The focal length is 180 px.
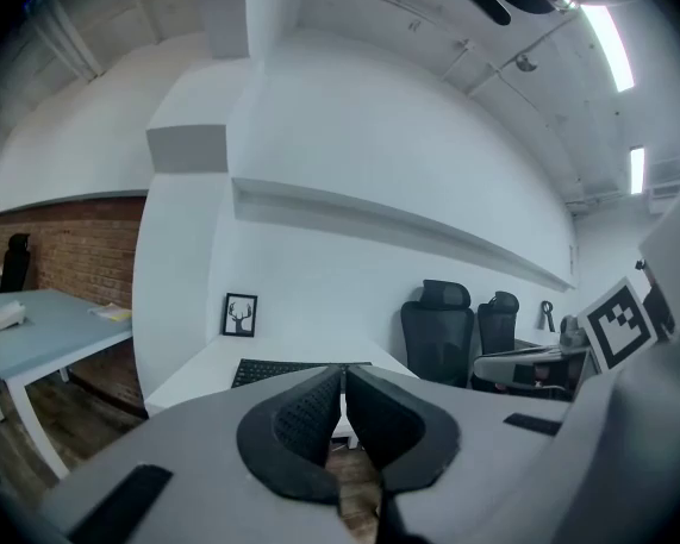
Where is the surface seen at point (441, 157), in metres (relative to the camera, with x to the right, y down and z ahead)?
(0.624, -0.715, 0.924)

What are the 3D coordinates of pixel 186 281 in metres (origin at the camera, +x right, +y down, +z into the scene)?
(-0.611, 0.034, 0.588)

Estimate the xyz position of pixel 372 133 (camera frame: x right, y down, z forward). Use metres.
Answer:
(0.167, -0.730, 0.809)

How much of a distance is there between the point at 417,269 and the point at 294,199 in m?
0.820

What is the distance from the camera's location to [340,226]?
94.5 centimetres

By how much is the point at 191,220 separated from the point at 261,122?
557 mm

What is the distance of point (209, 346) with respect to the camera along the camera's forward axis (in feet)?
1.892

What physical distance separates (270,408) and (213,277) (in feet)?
2.542

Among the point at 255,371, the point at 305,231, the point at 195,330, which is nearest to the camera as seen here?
the point at 255,371

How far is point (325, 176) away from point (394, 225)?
0.501 m

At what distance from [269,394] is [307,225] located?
35.23 inches

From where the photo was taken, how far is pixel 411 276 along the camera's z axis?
1.051 meters

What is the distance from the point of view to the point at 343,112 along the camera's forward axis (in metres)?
0.770

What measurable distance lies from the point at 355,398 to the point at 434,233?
1235 mm

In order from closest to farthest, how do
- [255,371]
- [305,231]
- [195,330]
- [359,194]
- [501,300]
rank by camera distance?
[255,371] → [195,330] → [359,194] → [305,231] → [501,300]

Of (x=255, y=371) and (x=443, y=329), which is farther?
(x=443, y=329)

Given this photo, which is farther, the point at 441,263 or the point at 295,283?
the point at 441,263

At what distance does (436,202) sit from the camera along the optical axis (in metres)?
0.908

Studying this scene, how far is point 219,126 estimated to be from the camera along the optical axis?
0.496m

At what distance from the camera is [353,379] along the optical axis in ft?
0.305

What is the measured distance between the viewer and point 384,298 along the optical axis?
99.9 centimetres

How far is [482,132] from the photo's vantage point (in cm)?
107.7
